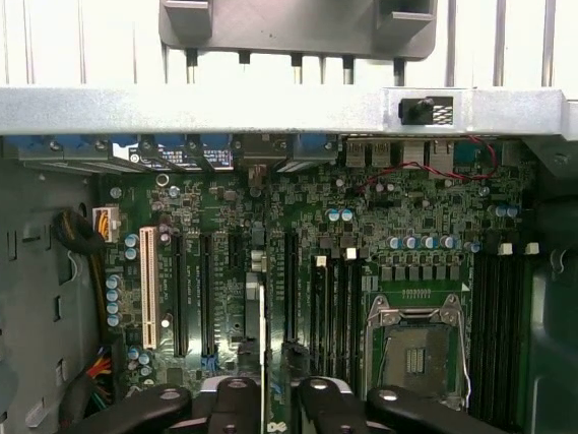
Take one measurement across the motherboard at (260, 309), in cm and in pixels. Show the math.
Actual size ~ 27.3 cm
Opposite edges: (113, 332), (473, 277)
Size in pixels = sqrt((473 - 113)**2 + (332 - 277)**2) = 364 px
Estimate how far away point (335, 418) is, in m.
0.09
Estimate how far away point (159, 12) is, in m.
0.29
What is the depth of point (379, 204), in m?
0.29
